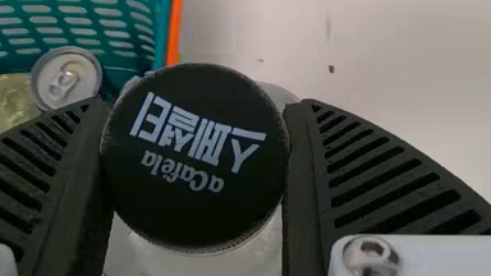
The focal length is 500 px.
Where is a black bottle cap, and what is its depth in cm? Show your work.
Location: (194, 138)
Edge pixels: (101, 157), (287, 157)
Size in pixels = 287 - 101 = 186 px
True size: about 3.8 cm
Depth = focal length * true size / size in pixels = 500 * 3.8 / 186 = 10.2 cm
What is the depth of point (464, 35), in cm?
39.9
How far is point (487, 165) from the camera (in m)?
0.36
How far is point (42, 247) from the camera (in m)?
0.08
